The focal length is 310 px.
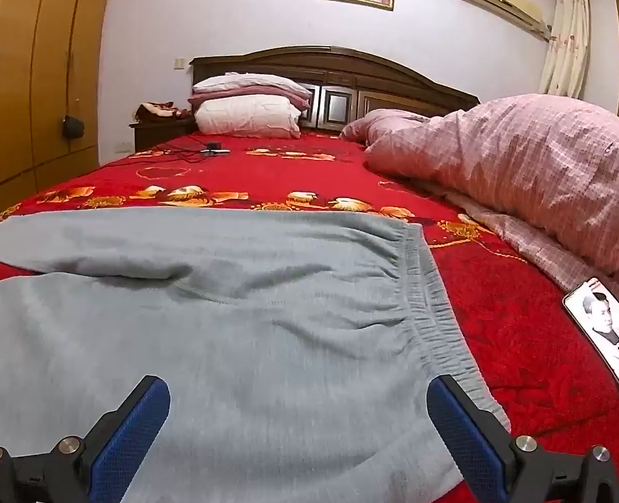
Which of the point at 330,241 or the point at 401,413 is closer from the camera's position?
the point at 401,413

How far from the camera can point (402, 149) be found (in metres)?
0.706

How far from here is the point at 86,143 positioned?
2002mm

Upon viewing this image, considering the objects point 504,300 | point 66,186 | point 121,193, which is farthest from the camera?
point 66,186

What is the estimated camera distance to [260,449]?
13.1cm

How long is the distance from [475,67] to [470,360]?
8.652 ft

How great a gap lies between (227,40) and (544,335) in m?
2.507

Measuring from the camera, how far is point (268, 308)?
0.223m

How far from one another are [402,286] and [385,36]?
7.714 feet

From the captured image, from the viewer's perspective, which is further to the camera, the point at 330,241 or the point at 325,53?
the point at 325,53

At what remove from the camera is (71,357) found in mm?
159

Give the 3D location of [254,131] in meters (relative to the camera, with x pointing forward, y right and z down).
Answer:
(1.485, -0.272, -0.613)

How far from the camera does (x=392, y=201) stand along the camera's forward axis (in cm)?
56.9

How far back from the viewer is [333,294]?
0.827ft

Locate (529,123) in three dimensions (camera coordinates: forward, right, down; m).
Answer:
(0.407, 0.375, -0.231)

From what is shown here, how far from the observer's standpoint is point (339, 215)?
380 mm

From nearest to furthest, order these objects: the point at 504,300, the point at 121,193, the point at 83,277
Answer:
the point at 83,277 < the point at 504,300 < the point at 121,193

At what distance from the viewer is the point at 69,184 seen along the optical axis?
0.600 meters

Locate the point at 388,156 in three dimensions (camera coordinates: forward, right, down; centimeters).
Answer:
(77.6, 20.4, -25.2)

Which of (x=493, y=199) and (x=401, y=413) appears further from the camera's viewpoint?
(x=493, y=199)

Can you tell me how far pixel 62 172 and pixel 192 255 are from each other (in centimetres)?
240.9

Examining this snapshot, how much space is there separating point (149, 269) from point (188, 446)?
5.84 inches

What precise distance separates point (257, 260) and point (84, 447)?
0.240 meters
